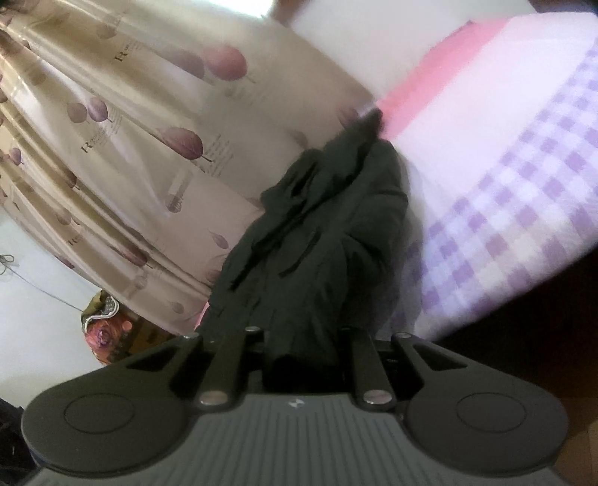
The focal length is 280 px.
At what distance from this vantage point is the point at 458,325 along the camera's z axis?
0.147 m

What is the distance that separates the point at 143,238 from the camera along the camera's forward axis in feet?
3.271

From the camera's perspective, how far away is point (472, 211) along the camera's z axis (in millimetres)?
179

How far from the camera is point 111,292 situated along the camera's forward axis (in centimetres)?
115.9

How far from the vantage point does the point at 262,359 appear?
3.56 inches

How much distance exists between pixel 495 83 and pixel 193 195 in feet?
3.085

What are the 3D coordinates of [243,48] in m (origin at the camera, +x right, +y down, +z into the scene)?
(-0.153, -0.538, 0.572)

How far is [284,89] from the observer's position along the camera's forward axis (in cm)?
64.3

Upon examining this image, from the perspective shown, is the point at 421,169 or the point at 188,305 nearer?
the point at 421,169

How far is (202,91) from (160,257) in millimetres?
670

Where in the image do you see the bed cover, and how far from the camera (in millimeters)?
[504, 194], 156 millimeters

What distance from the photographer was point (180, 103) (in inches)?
27.18

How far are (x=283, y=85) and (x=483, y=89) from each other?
535 millimetres

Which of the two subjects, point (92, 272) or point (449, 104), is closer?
point (449, 104)

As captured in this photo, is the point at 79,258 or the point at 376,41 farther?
the point at 79,258

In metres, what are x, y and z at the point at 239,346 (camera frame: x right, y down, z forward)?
(-0.020, 0.029, 0.084)

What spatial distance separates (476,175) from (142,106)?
2.905 ft

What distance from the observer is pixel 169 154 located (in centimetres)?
84.0
